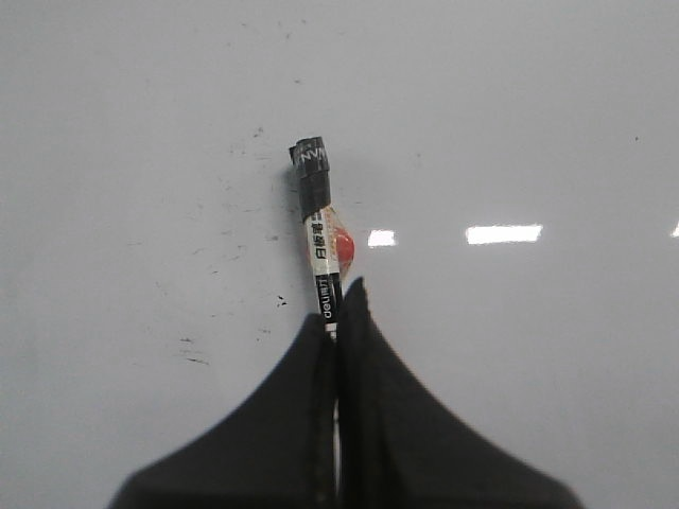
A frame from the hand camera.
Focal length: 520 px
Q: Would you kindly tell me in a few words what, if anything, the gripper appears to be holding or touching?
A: Apparently a black and white marker
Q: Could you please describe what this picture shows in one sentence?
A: A black and white whiteboard marker with Chinese writing on it is at the tip of a dark gripper, with a small round red object behind it and a scuffed, shiny white surface all around.
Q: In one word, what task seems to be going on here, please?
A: Grasping
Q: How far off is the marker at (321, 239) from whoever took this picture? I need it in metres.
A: 0.30
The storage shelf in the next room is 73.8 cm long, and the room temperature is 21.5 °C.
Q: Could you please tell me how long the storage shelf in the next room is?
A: The storage shelf is 73.8 cm long.
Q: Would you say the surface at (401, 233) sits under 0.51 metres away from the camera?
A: Yes.
